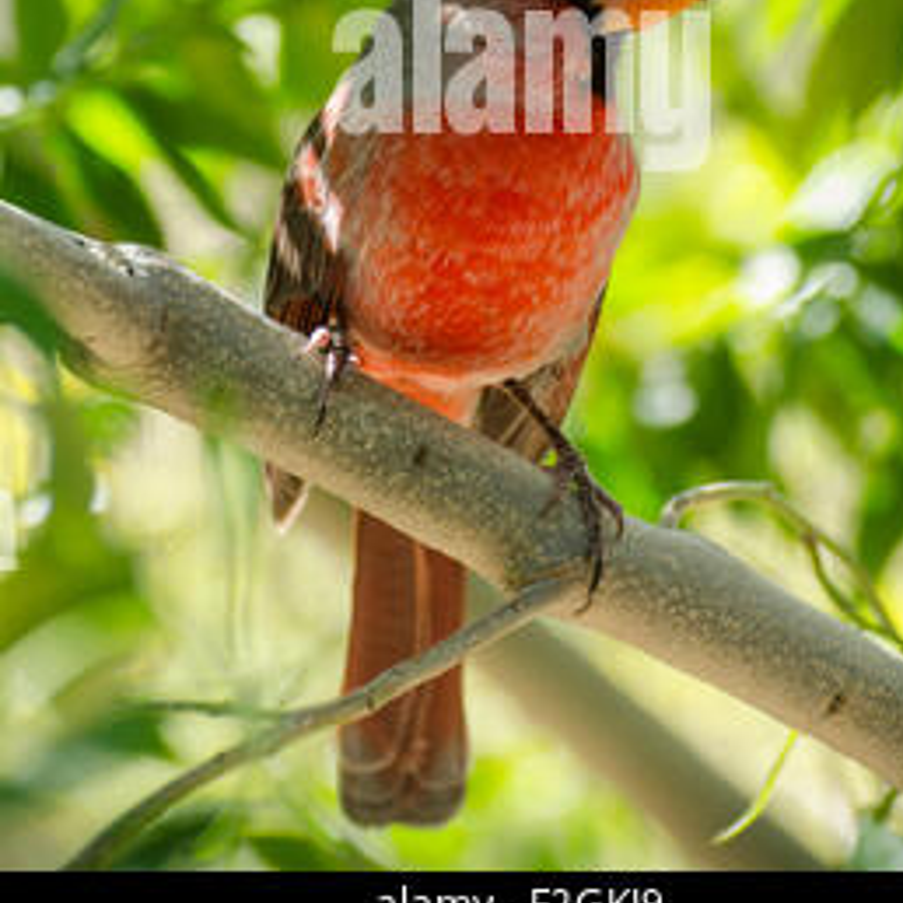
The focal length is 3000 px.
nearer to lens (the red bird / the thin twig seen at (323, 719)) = The thin twig.
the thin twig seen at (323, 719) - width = 0.2 in.
